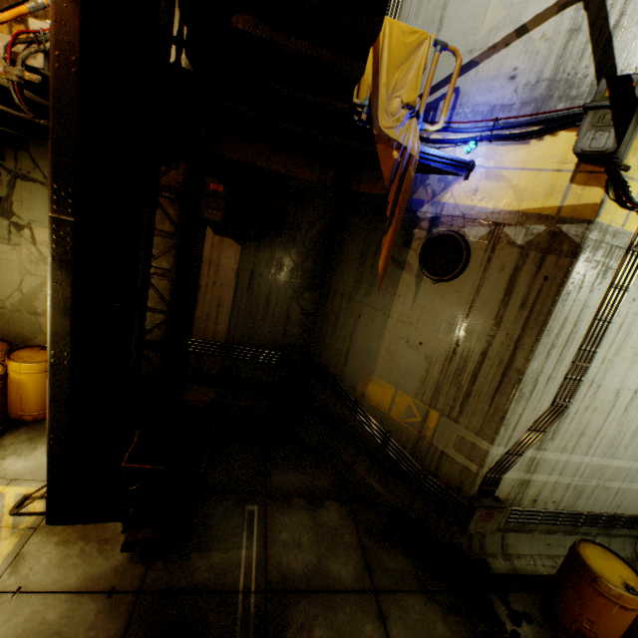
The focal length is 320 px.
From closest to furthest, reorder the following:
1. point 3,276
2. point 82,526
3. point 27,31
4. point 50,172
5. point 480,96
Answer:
point 50,172 < point 27,31 < point 82,526 < point 480,96 < point 3,276

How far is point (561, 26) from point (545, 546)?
7.94 m

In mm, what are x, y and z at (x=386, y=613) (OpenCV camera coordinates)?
(878, 3845, 4164)

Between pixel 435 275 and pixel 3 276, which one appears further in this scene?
pixel 3 276

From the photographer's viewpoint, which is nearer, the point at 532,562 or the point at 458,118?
the point at 458,118

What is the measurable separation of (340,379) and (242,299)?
276 cm

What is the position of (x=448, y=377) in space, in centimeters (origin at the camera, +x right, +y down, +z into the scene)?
(212, 96, 523)

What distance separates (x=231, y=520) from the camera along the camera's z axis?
489cm

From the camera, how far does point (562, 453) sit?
16.6 ft

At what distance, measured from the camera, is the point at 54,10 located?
8.91ft

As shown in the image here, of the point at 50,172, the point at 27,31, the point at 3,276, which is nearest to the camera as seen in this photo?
the point at 50,172

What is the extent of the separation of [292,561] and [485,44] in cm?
800

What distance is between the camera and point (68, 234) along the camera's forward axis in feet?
10.6

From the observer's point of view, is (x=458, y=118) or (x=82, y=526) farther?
(x=458, y=118)

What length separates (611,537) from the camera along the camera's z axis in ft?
19.4

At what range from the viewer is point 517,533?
548 cm

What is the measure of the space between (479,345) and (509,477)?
217cm

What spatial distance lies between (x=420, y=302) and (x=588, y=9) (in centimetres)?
415

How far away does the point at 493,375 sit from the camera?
187 inches

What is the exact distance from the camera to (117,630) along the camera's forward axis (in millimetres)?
3393

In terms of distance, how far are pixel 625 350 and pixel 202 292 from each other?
735 centimetres

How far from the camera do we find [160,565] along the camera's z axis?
407 centimetres

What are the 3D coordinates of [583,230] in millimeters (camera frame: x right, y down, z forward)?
(3306, -1102, 3984)
